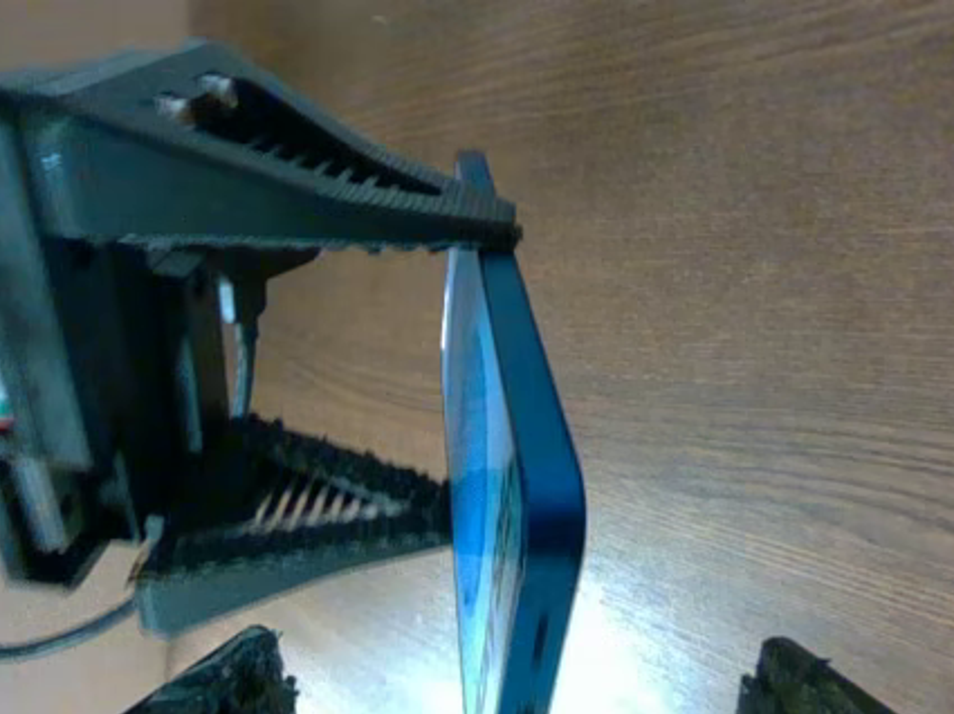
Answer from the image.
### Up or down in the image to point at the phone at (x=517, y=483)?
Up.

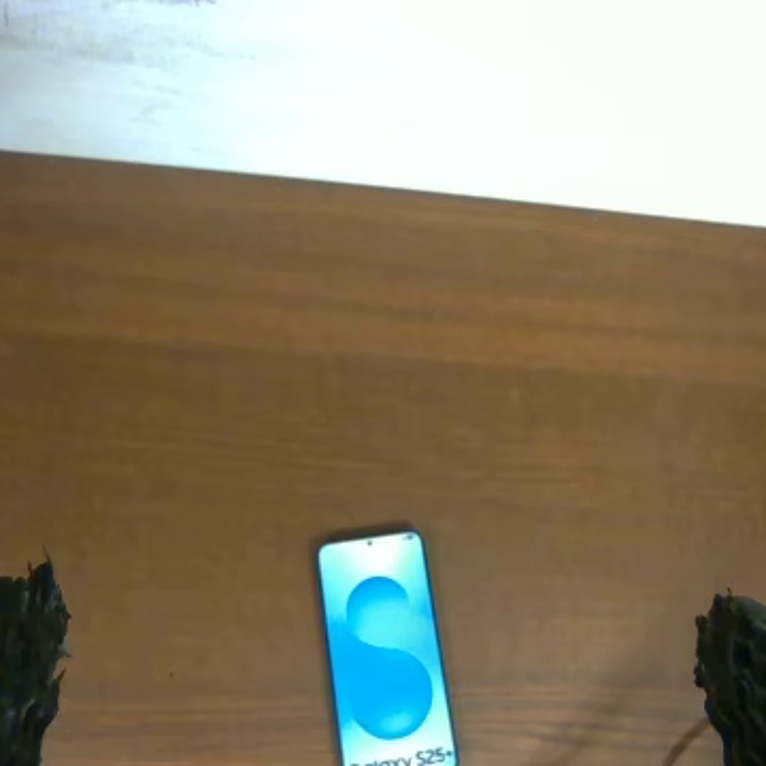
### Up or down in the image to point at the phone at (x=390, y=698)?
Down.

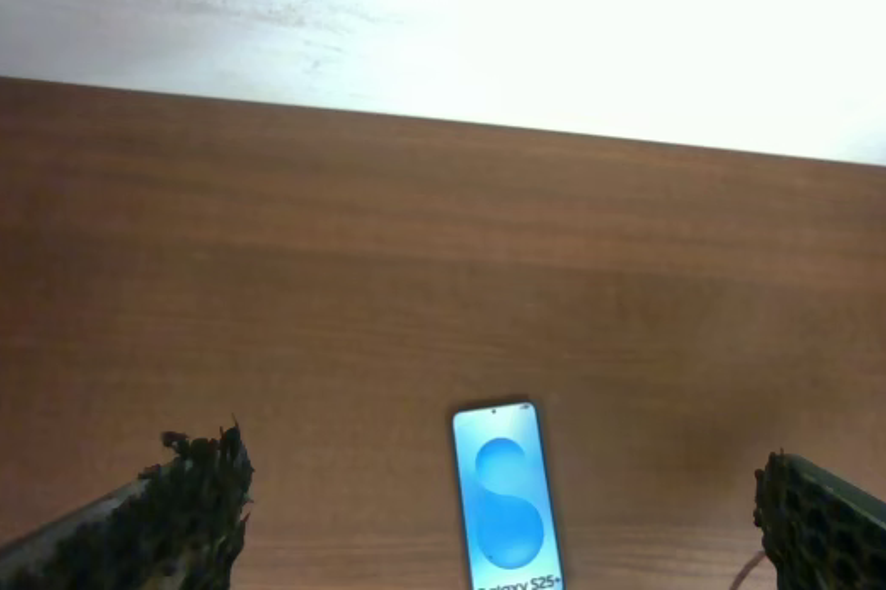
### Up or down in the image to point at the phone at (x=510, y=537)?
Down.

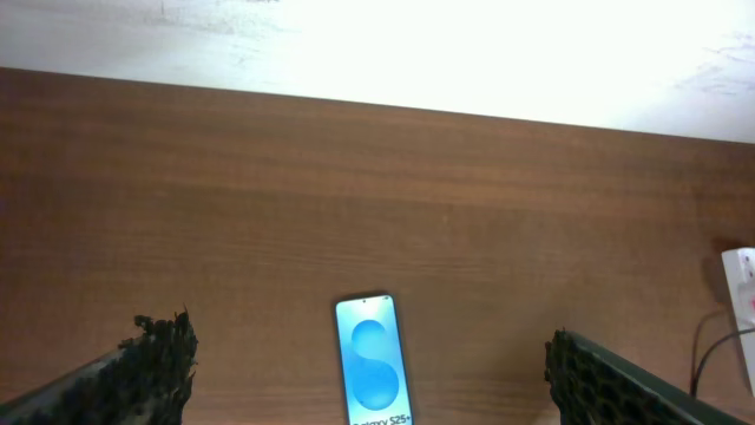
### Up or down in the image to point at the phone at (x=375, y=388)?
Down.

